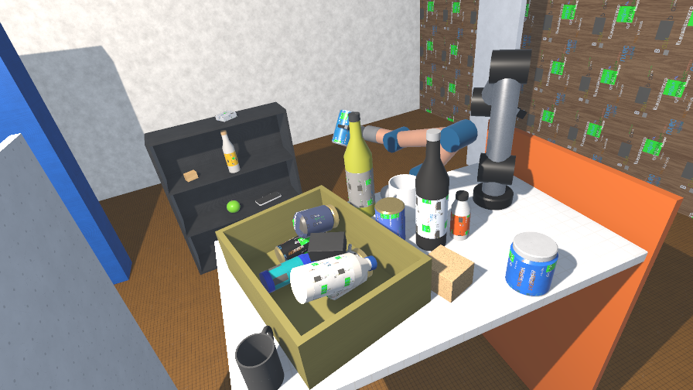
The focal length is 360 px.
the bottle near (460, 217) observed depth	0.883 meters
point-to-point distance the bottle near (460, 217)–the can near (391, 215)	0.170 meters
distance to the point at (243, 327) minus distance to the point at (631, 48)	-1.373 meters
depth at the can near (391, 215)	0.868 meters
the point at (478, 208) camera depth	1.029 meters
